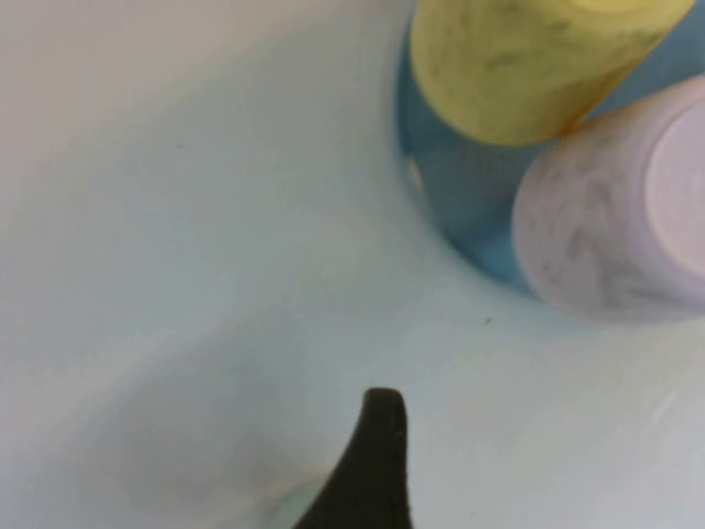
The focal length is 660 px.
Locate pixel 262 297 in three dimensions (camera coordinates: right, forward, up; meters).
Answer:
(-0.042, 0.328, -0.012)

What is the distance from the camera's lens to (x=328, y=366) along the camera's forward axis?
1.072 ft

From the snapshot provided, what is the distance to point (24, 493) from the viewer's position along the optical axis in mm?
340

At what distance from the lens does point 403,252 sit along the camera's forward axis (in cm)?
32.2

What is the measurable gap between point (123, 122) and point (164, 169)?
0.101 feet

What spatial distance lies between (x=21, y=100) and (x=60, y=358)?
131 mm

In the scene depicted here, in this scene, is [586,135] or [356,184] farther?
[356,184]

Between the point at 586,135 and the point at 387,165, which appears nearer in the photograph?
the point at 586,135

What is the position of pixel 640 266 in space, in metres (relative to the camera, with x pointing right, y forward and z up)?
(0.080, 0.185, 0.002)

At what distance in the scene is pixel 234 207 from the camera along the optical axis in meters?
0.33

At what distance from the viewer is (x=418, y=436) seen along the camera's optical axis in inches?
12.71

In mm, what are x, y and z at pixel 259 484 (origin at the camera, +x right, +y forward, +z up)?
(-44, 333, -105)

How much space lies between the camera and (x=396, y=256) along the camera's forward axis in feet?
1.06

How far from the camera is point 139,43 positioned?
0.33m

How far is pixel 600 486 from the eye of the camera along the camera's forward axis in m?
0.32

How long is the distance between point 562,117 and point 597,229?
5.1cm

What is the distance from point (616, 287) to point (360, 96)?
6.66 inches

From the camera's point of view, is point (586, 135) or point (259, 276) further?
point (259, 276)

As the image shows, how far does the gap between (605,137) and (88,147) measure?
0.25m

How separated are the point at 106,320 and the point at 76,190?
0.07 meters

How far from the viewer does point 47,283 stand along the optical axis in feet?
1.11
